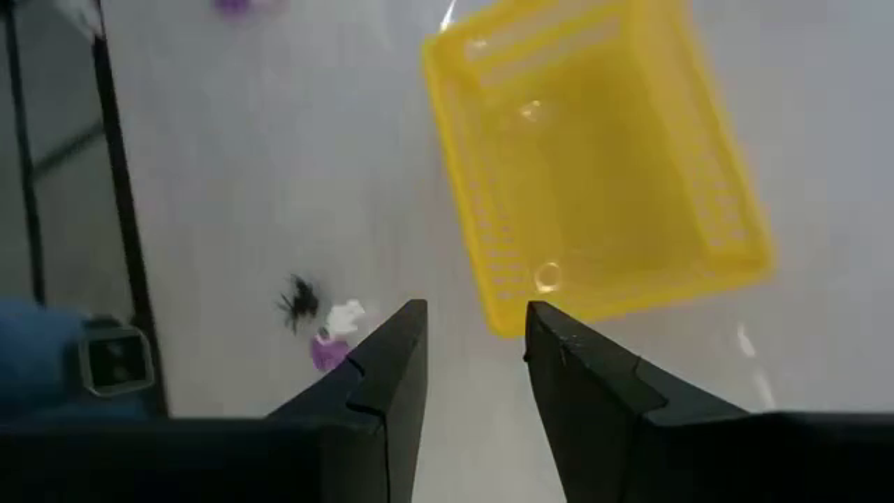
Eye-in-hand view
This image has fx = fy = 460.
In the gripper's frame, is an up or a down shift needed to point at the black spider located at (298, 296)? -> down
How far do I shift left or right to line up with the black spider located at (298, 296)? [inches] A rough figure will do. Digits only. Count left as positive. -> 4
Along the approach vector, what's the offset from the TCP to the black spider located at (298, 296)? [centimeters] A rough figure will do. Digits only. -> 18
